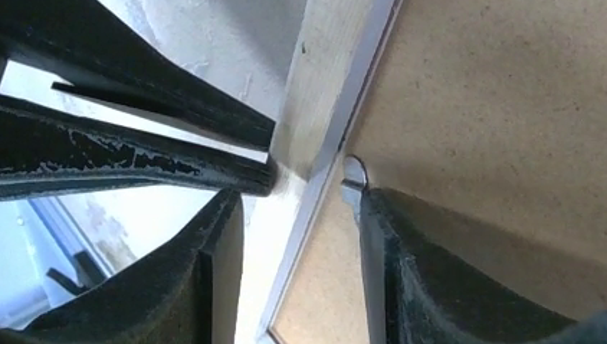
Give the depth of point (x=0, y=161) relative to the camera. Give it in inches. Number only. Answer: 4.5
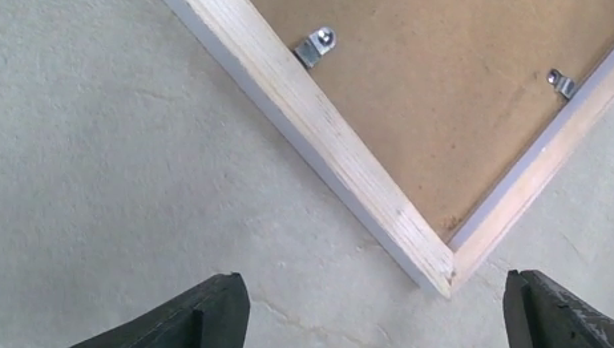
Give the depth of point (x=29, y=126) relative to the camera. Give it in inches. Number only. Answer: 6.9
